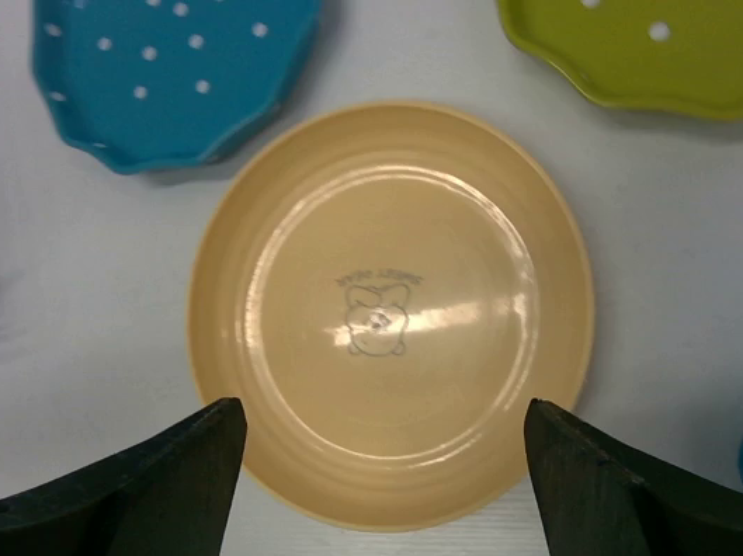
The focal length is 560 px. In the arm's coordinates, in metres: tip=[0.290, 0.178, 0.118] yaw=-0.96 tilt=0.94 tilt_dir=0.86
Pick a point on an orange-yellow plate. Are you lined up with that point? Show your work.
Orange-yellow plate: at (391, 294)
Spot straight below the gripper: (466, 388)
Offset right in the image ≈ -0.036 m
Offset up in the image ≈ 0.046 m
Image right, in the arm's axes = (cos(yaw), sin(yaw)) = (cos(-0.96), sin(-0.96)) = (0.574, -0.819)
Image up, in the arm's axes = (-sin(yaw), cos(yaw)) = (0.819, 0.574)
Move = offset right * image right + offset up * image up = -0.036 * (0.574, -0.819) + 0.046 * (0.819, 0.574) = (0.017, 0.056) m
Target = tip + move = (0.290, 0.178) + (0.017, 0.056) = (0.307, 0.234) m
Length of the move = sqrt(0.017^2 + 0.056^2) = 0.059 m
Lined up (within 0.02 m)? 0.059 >= 0.02, so no
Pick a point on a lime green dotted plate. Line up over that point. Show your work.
Lime green dotted plate: at (718, 59)
Spot straight below the gripper: (466, 388)
Offset right in the image ≈ 0.109 m
Offset up in the image ≈ 0.137 m
Image right, in the arm's axes = (cos(yaw), sin(yaw)) = (cos(-0.96), sin(-0.96)) = (0.574, -0.819)
Image up, in the arm's axes = (-sin(yaw), cos(yaw)) = (0.819, 0.574)
Move = offset right * image right + offset up * image up = 0.109 * (0.574, -0.819) + 0.137 * (0.819, 0.574) = (0.175, -0.011) m
Target = tip + move = (0.290, 0.178) + (0.175, -0.011) = (0.465, 0.167) m
Length of the move = sqrt(0.175^2 + (-0.011)^2) = 0.175 m
Lined up before moving (within 0.02 m)? 0.175 >= 0.02, so no
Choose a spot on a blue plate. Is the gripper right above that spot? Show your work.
Blue plate: at (150, 83)
Spot straight below the gripper: (466, 388)
Offset right in the image ≈ -0.180 m
Offset up in the image ≈ 0.176 m
Image right, in the arm's axes = (cos(yaw), sin(yaw)) = (cos(-0.96), sin(-0.96)) = (0.574, -0.819)
Image up, in the arm's axes = (-sin(yaw), cos(yaw)) = (0.819, 0.574)
Move = offset right * image right + offset up * image up = -0.180 * (0.574, -0.819) + 0.176 * (0.819, 0.574) = (0.041, 0.248) m
Target = tip + move = (0.290, 0.178) + (0.041, 0.248) = (0.331, 0.426) m
Length of the move = sqrt(0.041^2 + 0.248^2) = 0.251 m
Lined up (within 0.02 m)? 0.251 >= 0.02, so no
